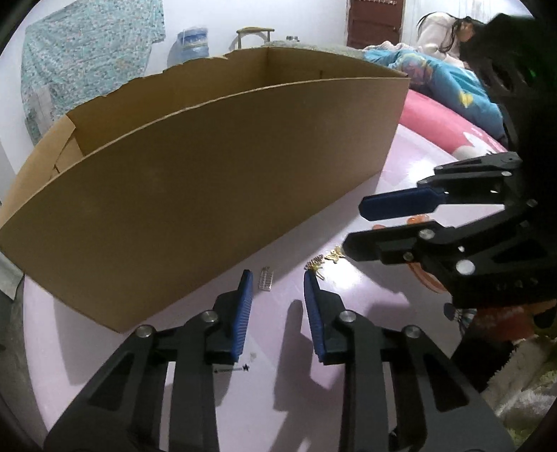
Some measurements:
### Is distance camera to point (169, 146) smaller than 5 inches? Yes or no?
Yes

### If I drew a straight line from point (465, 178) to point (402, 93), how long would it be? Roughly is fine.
4 inches

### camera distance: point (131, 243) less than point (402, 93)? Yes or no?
Yes

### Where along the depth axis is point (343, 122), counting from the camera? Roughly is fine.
5 inches

